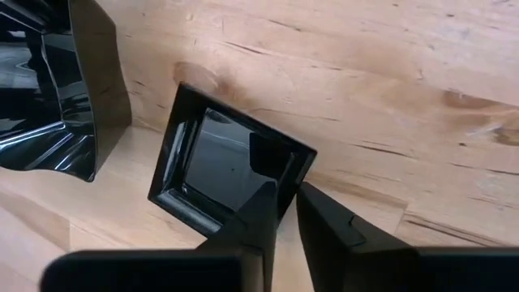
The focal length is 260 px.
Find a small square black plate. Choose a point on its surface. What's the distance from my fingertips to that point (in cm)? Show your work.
Where the fingertips would meet: pixel (291, 192), depth ~ 10.9 cm
Small square black plate: pixel (225, 154), depth ~ 12.1 cm
Ahead = object depth - fingertip depth = 12.1 - 10.9 = 1.2 cm
Right of the fingertips ~ -2.9 cm
Down from the fingertips ~ -1.5 cm
Total distance = sqrt(ahead**2 + right**2 + down**2) = sqrt(1.2**2 + (-2.9)**2 + (-1.5)**2) = 3.5 cm
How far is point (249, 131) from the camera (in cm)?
11.5
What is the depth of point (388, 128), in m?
0.100
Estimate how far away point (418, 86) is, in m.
0.093
